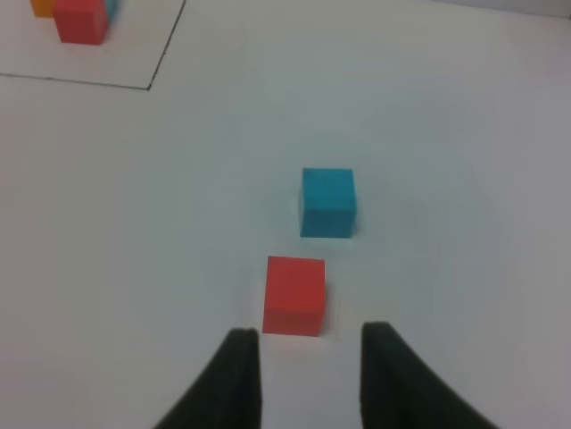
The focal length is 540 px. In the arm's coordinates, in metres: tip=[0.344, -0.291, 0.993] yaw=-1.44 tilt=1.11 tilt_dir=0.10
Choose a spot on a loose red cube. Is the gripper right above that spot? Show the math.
Loose red cube: at (294, 296)
Spot straight below the gripper: below the picture
Gap right in the picture ≈ 0.022 m
Gap up in the picture ≈ 0.139 m
Picture right, in the arm's axes = (cos(yaw), sin(yaw)) = (cos(-1.44), sin(-1.44)) = (0.130, -0.991)
Picture up, in the arm's axes = (-sin(yaw), cos(yaw)) = (0.991, 0.130)
Move = gap right × picture right + gap up × picture up = 0.022 × (0.130, -0.991) + 0.139 × (0.991, 0.130) = (0.141, -0.004) m
Target = tip + move = (0.344, -0.291) + (0.141, -0.004) = (0.485, -0.295) m
Distance to move = √(0.141² + (-0.004)²) = 0.141 m
Lined up (within 0.02 m)? 0.141 ≥ 0.02, so no
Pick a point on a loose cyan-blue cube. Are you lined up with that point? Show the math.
Loose cyan-blue cube: at (327, 202)
Spot straight below the gripper: below the picture
Gap right in the picture ≈ 0.050 m
Gap up in the picture ≈ 0.218 m
Picture right, in the arm's axes = (cos(yaw), sin(yaw)) = (cos(-1.44), sin(-1.44)) = (0.130, -0.991)
Picture up, in the arm's axes = (-sin(yaw), cos(yaw)) = (0.991, 0.130)
Move = gap right × picture right + gap up × picture up = 0.050 × (0.130, -0.991) + 0.218 × (0.991, 0.130) = (0.223, -0.021) m
Target = tip + move = (0.344, -0.291) + (0.223, -0.021) = (0.567, -0.312) m
Distance to move = √(0.223² + (-0.021)²) = 0.224 m
Lined up (within 0.02 m)? 0.224 ≥ 0.02, so no
